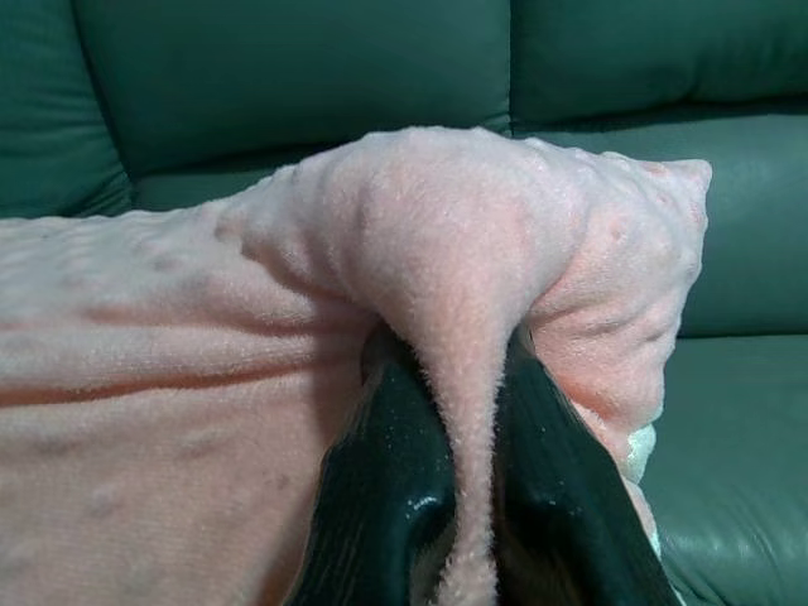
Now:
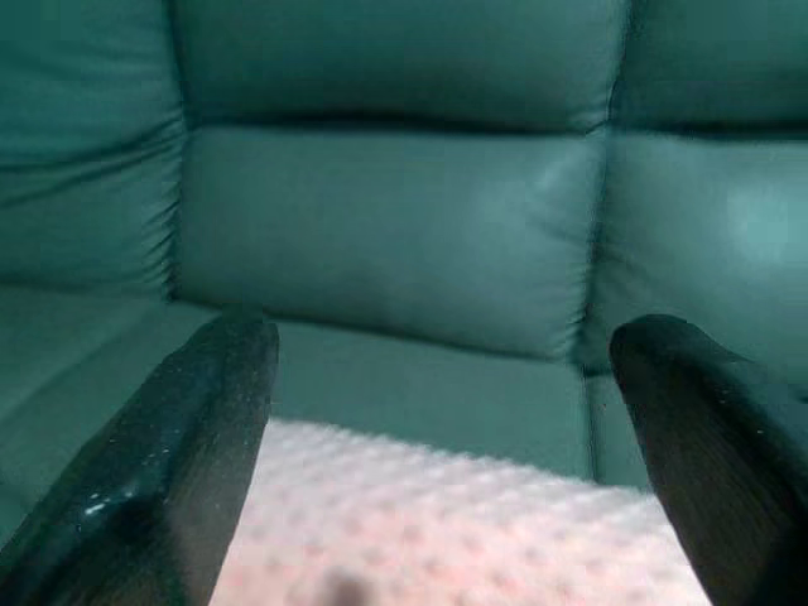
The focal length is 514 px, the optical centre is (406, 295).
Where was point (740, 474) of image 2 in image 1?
on the gripper
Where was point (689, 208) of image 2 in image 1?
hidden
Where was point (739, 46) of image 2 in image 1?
[604, 53]
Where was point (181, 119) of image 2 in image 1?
[122, 174]
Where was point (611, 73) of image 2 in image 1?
[506, 84]
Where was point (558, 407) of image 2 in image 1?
hidden
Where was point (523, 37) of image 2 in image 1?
[424, 66]
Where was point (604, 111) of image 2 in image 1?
[505, 117]
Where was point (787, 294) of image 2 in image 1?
hidden
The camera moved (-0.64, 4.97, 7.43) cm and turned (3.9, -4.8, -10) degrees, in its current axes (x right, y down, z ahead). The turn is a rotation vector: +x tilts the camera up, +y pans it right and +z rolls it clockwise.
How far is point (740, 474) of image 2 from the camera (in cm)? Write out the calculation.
In image 1: it moves with the camera, so can't triangulate
Estimated depth: about 6.4 cm
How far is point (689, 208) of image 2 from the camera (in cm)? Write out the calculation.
In image 1: hidden, so can't triangulate
Estimated depth: about 51.8 cm
